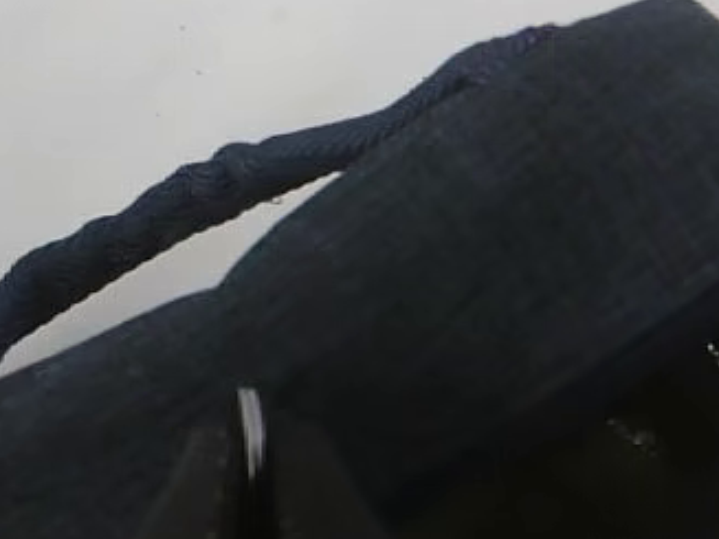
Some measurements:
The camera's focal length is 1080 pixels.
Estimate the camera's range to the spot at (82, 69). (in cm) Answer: 41.3 cm
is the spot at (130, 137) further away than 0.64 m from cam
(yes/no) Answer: No
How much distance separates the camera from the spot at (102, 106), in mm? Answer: 404 mm
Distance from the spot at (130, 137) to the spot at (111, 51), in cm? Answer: 4.4 cm
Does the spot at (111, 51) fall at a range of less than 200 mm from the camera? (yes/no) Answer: No
